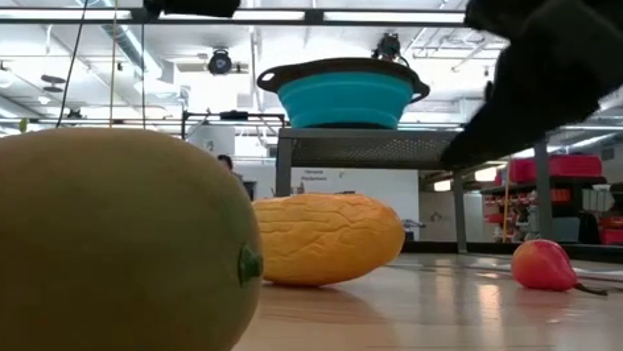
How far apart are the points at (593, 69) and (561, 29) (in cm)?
2.4
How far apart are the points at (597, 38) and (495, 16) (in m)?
0.101
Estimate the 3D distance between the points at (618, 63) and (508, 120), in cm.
7.3
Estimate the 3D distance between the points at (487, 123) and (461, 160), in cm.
2.9
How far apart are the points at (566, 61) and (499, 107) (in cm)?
6.2
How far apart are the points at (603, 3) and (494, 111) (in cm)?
8.8
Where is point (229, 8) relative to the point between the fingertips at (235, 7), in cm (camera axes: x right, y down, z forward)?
-0.8, -0.3, 1.2
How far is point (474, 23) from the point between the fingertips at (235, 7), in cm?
24.1
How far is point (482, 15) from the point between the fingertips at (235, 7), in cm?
25.0
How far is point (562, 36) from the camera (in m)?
0.213
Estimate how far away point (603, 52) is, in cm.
20.6
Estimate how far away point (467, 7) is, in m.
0.299
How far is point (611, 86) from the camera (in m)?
0.205
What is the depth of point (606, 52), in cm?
20.6
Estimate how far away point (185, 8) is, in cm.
46.6
